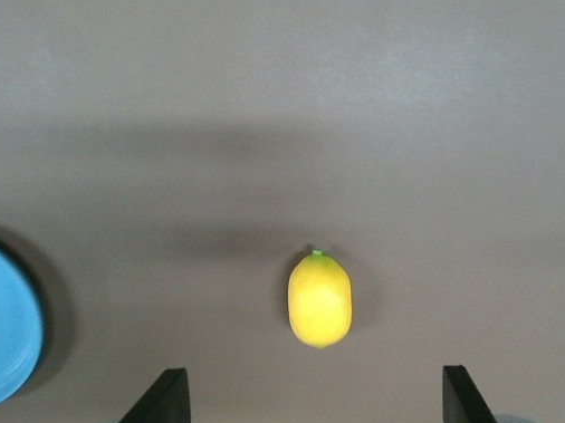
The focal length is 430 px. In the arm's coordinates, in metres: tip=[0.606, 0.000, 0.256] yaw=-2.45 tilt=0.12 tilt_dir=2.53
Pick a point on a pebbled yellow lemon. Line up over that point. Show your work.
Pebbled yellow lemon: at (318, 285)
Going straight down, the gripper lands at: (323, 217)
Error right in the image ≈ -0.004 m
Error up in the image ≈ -0.049 m
Image right, in the arm's axes = (cos(yaw), sin(yaw)) = (cos(-2.45), sin(-2.45)) = (-0.770, -0.638)
Image up, in the arm's axes = (-sin(yaw), cos(yaw)) = (0.638, -0.770)
Move = error right × image right + error up × image up = -0.004 × (-0.770, -0.638) + (-0.049) × (0.638, -0.770) = (-0.028, 0.040) m
Target = tip + move = (0.606, 0.000) + (-0.028, 0.040) = (0.578, 0.040) m
Length of the move = √((-0.028)² + 0.040²) = 0.049 m
Lined up to begin with (within 0.02 m)? 0.049 ≥ 0.02, so no
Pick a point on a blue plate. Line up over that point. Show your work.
Blue plate: at (13, 318)
Going straight down, the gripper lands at: (323, 217)
Error right in the image ≈ -0.298 m
Error up in the image ≈ -0.091 m
Image right, in the arm's axes = (cos(yaw), sin(yaw)) = (cos(-2.45), sin(-2.45)) = (-0.770, -0.638)
Image up, in the arm's axes = (-sin(yaw), cos(yaw)) = (0.638, -0.770)
Move = error right × image right + error up × image up = -0.298 × (-0.770, -0.638) + (-0.091) × (0.638, -0.770) = (0.171, 0.260) m
Target = tip + move = (0.606, 0.000) + (0.171, 0.260) = (0.777, 0.260) m
Length of the move = √(0.171² + 0.260²) = 0.311 m
Lined up to begin with (within 0.02 m)? 0.311 ≥ 0.02, so no
